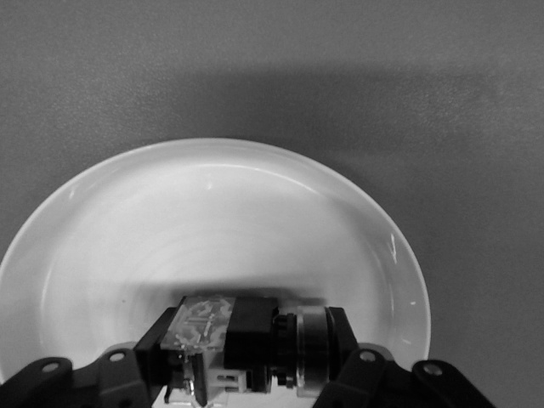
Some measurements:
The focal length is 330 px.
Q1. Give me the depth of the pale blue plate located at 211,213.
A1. about 0.137 m

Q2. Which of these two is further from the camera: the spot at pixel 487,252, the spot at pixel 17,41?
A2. the spot at pixel 487,252

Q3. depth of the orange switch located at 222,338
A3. about 0.121 m

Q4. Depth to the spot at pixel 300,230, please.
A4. about 0.141 m

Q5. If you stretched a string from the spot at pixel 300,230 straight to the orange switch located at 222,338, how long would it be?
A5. about 0.053 m

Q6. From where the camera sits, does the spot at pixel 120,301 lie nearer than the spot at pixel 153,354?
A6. no

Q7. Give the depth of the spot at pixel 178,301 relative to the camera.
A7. about 0.151 m

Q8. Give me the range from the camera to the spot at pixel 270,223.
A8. about 0.140 m

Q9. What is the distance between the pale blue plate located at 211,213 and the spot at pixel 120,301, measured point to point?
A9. about 0.060 m

